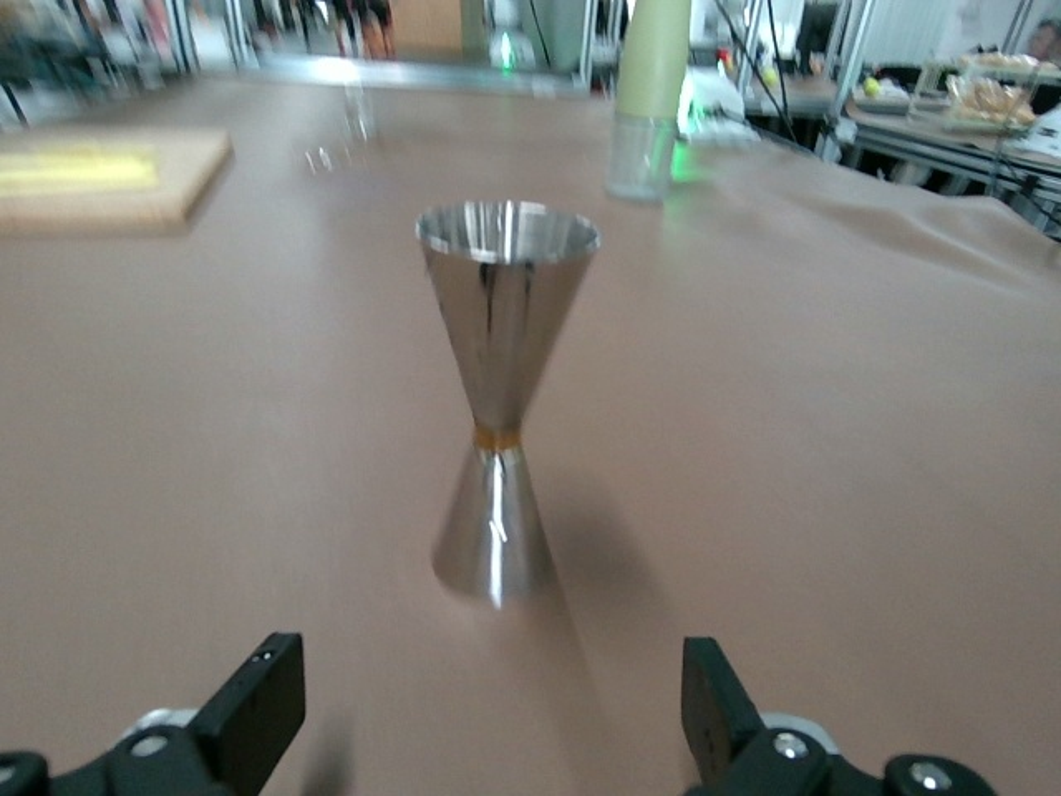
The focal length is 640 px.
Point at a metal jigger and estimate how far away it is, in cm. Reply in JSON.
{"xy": [506, 261], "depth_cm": 15.6}
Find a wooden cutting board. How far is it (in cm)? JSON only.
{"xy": [193, 156], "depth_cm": 65.6}
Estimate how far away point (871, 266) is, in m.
0.559
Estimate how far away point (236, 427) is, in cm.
27.8
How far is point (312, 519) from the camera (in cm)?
23.2
